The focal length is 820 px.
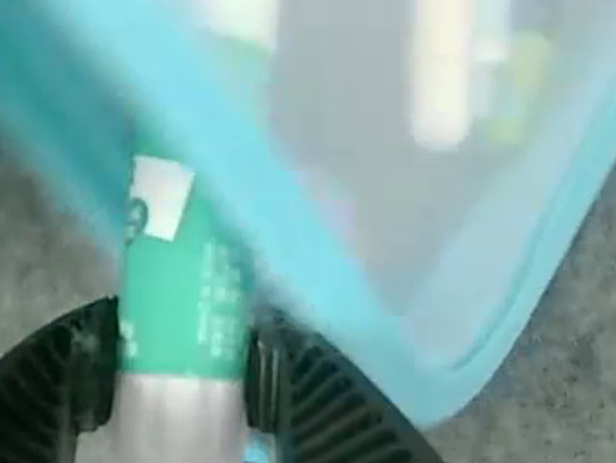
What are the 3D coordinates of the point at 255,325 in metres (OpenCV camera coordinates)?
(-0.008, 0.014, 0.121)

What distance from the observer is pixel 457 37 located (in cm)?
22.0

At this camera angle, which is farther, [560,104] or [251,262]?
[560,104]

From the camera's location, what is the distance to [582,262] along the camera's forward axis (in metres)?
0.233

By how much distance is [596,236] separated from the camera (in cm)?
23.3

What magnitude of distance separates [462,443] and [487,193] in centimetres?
6.9

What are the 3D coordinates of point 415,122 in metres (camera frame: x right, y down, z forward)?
(0.028, -0.029, 0.220)

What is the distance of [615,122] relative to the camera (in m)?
0.230

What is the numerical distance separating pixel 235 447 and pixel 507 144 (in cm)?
13.8

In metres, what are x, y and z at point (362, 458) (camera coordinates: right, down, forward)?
(0.006, 0.026, 0.098)

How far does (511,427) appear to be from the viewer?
0.235m

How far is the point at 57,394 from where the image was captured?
0.331 ft

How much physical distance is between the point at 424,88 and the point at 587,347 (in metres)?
0.086

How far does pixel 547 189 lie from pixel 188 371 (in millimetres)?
145

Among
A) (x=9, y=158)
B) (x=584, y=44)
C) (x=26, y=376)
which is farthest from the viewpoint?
(x=584, y=44)

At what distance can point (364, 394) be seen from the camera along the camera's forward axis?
4.23 inches

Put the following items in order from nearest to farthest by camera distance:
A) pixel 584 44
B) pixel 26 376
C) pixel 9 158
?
pixel 26 376 → pixel 9 158 → pixel 584 44

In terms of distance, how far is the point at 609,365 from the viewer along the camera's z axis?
0.238m

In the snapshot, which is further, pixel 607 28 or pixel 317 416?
pixel 607 28

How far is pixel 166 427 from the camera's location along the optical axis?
0.373 feet

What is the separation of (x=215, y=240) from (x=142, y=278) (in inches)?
0.49

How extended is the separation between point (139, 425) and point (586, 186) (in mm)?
158

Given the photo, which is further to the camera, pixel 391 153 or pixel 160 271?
pixel 391 153
